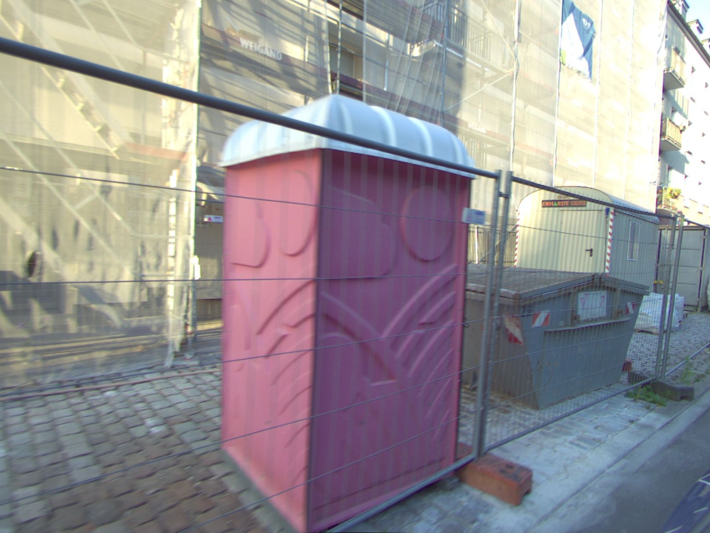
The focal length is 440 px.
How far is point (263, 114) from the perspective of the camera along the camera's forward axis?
5.53 ft

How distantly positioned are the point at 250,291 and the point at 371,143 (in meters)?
1.16

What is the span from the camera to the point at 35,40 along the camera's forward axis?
116 centimetres

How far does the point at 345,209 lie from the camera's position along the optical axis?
86.1 inches

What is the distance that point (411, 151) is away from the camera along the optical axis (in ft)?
7.85

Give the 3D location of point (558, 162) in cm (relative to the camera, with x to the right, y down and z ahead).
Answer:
(671, -330, 1446)

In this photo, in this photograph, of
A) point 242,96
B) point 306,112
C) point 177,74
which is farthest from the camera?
point 306,112

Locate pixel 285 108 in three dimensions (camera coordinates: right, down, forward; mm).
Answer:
(-248, -541, 1560)

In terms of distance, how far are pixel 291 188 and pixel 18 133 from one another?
22.3 ft

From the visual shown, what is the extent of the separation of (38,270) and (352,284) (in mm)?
3767

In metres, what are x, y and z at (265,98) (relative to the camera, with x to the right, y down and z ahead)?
(-0.30, -0.54, 1.47)

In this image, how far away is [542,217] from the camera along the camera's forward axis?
10206 millimetres

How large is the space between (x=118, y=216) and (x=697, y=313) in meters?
14.4

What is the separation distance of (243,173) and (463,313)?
2747 mm

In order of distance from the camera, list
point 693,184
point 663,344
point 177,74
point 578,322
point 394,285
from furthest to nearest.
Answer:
point 693,184
point 663,344
point 578,322
point 394,285
point 177,74

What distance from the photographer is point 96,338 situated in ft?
19.9

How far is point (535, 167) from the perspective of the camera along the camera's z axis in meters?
15.7

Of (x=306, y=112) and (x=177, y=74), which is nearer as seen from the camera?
(x=177, y=74)

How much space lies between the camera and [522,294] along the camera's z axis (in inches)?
152

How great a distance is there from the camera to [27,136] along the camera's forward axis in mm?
6368

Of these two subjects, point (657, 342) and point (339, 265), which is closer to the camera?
point (339, 265)

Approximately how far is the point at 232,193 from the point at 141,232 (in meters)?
2.58

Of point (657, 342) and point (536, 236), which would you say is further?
point (536, 236)
